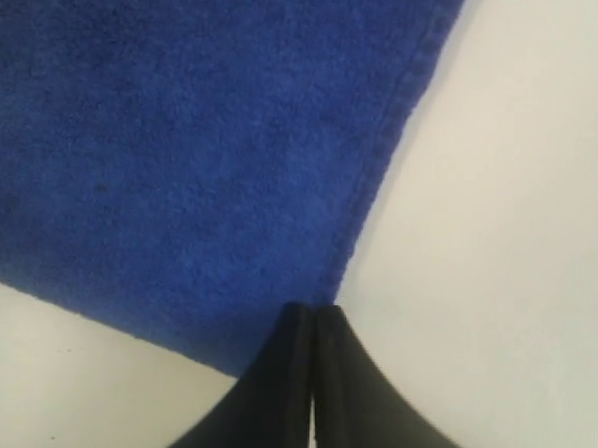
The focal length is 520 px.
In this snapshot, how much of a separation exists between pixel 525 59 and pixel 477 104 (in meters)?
0.013

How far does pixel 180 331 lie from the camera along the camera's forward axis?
0.146 meters

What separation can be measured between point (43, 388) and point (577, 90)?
6.62 inches

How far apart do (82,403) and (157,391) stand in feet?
0.085

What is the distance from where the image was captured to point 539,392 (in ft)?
0.441

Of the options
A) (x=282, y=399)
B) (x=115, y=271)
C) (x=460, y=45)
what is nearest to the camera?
(x=282, y=399)

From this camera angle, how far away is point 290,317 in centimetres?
10.8

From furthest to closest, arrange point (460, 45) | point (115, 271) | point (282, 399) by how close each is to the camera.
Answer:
point (115, 271), point (460, 45), point (282, 399)

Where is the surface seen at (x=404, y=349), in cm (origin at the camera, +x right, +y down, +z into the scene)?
(2.8, 3.3, 13.8)

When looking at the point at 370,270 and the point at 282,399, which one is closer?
the point at 282,399

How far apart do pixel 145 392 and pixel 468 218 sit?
0.105 metres

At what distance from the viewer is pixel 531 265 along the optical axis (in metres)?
0.125

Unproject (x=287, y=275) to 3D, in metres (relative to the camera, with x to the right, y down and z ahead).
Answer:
(-0.003, 0.013, 0.136)

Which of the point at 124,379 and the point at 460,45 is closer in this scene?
the point at 460,45

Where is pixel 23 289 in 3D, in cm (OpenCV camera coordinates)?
(-7.9, 1.8, 15.2)

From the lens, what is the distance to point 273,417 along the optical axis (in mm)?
74

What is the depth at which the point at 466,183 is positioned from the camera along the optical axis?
0.122m

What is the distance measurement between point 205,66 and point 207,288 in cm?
5.8

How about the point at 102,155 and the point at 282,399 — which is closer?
the point at 282,399

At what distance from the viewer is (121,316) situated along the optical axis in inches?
5.82

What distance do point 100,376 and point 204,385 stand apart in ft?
0.106

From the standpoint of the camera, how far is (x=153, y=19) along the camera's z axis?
124 millimetres

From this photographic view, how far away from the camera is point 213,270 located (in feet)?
0.456
